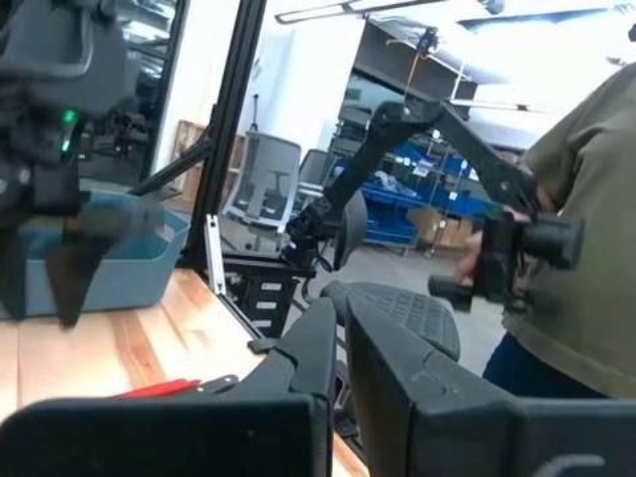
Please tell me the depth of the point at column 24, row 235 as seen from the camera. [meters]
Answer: 0.304m
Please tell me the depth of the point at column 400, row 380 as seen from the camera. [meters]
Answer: 0.065m
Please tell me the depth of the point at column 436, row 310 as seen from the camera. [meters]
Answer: 1.379m
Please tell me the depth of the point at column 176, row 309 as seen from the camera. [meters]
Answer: 0.601m
